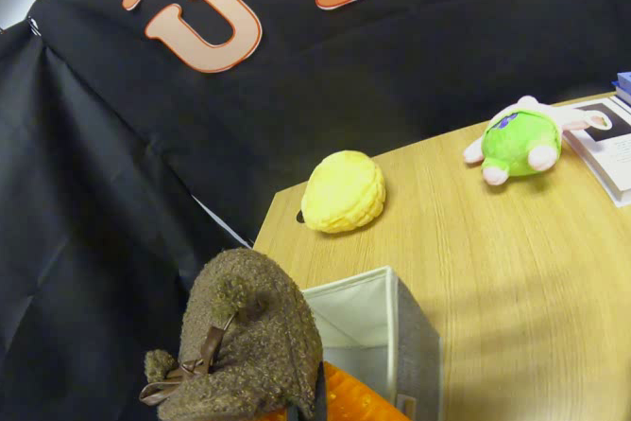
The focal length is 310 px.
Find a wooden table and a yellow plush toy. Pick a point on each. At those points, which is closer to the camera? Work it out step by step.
Wooden table: at (525, 289), depth ≈ 30.0 cm
Yellow plush toy: at (343, 191), depth ≈ 49.9 cm
Compare the depths: 30.0 < 49.9
Answer: wooden table
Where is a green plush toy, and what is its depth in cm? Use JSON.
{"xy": [521, 144], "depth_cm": 33.0}
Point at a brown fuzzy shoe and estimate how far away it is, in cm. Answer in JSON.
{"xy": [243, 337], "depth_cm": 12.4}
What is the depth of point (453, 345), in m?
0.313
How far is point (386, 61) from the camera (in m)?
0.569
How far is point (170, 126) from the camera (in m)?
0.869
